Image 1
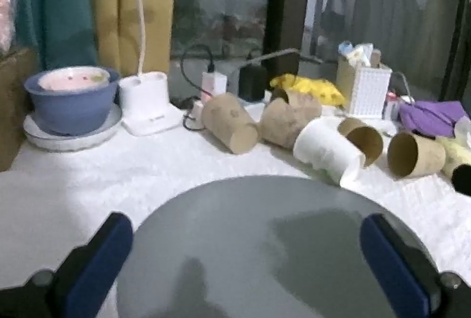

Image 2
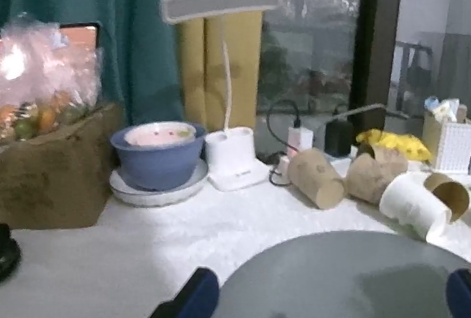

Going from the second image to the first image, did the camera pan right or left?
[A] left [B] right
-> [B] right
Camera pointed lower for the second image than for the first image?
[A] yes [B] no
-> [B] no
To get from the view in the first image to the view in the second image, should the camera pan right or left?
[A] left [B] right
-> [A] left
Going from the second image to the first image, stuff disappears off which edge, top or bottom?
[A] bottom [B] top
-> [B] top
